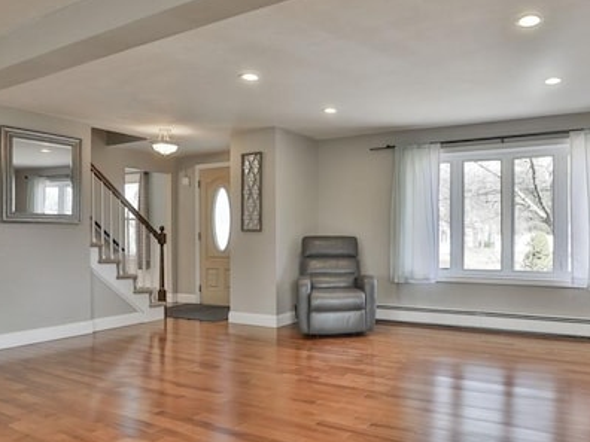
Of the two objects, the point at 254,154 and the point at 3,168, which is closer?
the point at 3,168

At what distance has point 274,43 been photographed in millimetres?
3340

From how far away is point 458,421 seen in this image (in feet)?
8.77

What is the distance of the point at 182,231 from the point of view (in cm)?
825

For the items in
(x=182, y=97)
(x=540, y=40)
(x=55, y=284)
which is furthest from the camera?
(x=55, y=284)

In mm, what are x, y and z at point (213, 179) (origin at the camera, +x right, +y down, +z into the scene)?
(-1226, -644, 7904)

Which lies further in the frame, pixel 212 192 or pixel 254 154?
pixel 212 192

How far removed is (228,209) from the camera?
773 cm

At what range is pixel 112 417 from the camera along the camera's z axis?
3069 mm

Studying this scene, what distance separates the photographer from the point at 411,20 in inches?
113

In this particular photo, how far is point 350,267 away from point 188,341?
2.05 metres

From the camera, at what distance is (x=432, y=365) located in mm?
3917

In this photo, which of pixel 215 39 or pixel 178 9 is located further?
pixel 215 39

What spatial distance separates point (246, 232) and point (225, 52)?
9.90 feet

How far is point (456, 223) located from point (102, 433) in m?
4.30

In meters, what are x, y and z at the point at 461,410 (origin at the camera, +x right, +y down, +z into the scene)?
(1.04, 1.18, 2.86)

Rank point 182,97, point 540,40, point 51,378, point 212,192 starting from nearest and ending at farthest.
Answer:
point 540,40 → point 51,378 → point 182,97 → point 212,192

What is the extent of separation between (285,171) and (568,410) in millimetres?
4240

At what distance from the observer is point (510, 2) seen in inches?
101

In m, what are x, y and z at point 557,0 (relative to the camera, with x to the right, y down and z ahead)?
(1.44, -1.21, 2.51)

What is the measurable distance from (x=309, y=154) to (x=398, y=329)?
264 cm

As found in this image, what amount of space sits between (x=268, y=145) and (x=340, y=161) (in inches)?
41.3

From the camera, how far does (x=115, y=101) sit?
16.3ft
